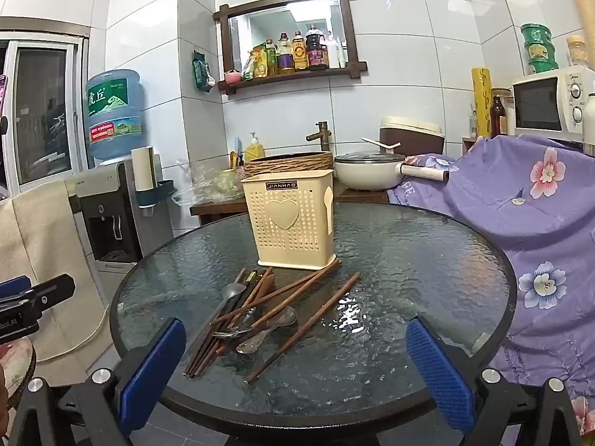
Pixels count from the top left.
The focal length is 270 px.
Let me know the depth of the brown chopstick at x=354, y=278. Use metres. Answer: The distance from the camera to the brown chopstick at x=354, y=278 is 0.398 m.
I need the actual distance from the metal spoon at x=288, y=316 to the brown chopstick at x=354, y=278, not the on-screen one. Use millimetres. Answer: The real-world distance between the metal spoon at x=288, y=316 and the brown chopstick at x=354, y=278 is approximately 128 mm.
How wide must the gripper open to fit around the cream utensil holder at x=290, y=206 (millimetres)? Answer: In reality, the cream utensil holder at x=290, y=206 is 138 mm wide.
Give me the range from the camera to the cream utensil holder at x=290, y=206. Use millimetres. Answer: In this image, the depth of the cream utensil holder at x=290, y=206 is roughly 422 mm.
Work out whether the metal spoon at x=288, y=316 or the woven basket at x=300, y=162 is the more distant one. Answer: Looking at the metal spoon at x=288, y=316 and the woven basket at x=300, y=162, the one further back is the woven basket.
